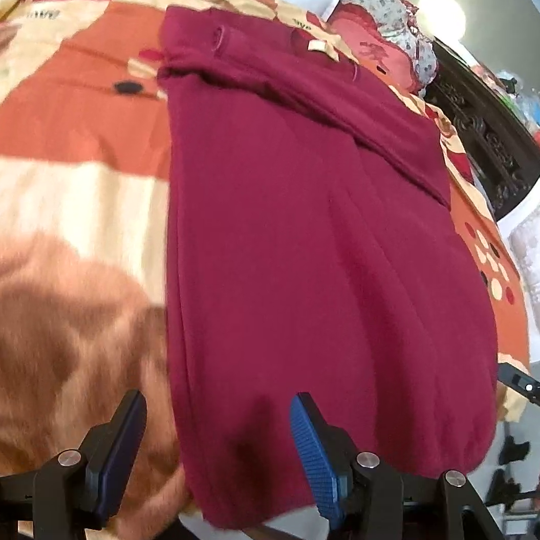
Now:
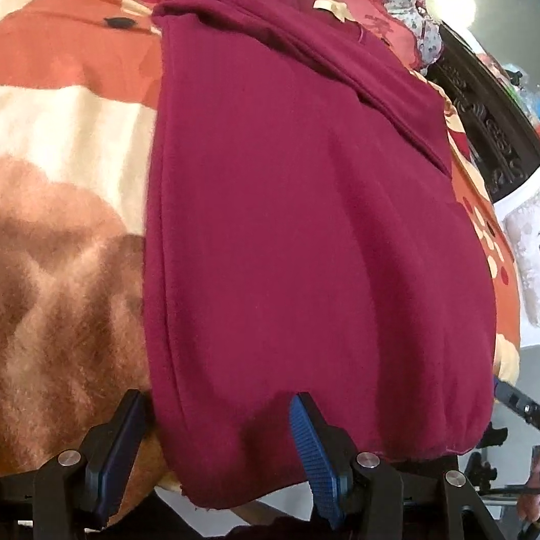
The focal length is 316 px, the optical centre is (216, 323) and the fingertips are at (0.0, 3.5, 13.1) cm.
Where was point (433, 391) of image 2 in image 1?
[427, 423]
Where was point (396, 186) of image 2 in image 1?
[392, 230]
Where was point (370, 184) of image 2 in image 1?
[364, 239]
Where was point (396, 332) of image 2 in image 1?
[390, 373]
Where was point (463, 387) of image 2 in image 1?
[462, 415]
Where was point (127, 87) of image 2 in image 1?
[141, 160]
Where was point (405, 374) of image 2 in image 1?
[401, 410]
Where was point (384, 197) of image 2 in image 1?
[377, 248]
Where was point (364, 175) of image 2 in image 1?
[358, 231]
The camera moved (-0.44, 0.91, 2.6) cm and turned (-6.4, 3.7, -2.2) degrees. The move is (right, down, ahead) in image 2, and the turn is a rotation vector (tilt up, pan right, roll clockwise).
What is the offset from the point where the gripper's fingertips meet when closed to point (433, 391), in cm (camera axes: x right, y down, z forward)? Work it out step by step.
Match in image 1: (427, 423)
Lens distortion: significant, but it mostly cancels in the depth
Corrected for the turn = (427, 423) rotated by (6.4, -3.7, 2.2) degrees = (390, 389)
Disparity in x = 390 - 433 = -43 px
Pixels from centre = 390 - 216 = 174 px
Depth = (focal length * move right - pixels from centre * move ahead) / disparity = (316 * (-0.44) - 174 * 2.6) / (-43) = (-139.04 - 452.4) / (-43) = -591.44 / (-43) = 13.8 cm
Right of the camera ~ 11.8 cm
Down from the camera ~ 3.7 cm
Offset = (right, down, depth) - fingertips = (11.8, 3.7, 13.8) - (0.0, 3.5, 13.1) = (11.8, 0.2, 0.7) cm
If I closed now, would that point be between the fingertips? no
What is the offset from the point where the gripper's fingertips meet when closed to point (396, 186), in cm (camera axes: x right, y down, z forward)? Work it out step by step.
Match in image 1: (392, 230)
Lens distortion: too large to triangulate
Depth by eye ~ 20.2 cm
Right of the camera ~ 14.2 cm
Down from the camera ~ -10.8 cm
Offset = (right, down, depth) - fingertips = (14.2, -10.8, 20.2) - (0.0, 3.5, 13.1) = (14.2, -14.3, 7.1) cm
If I closed now, would that point be between the fingertips? no
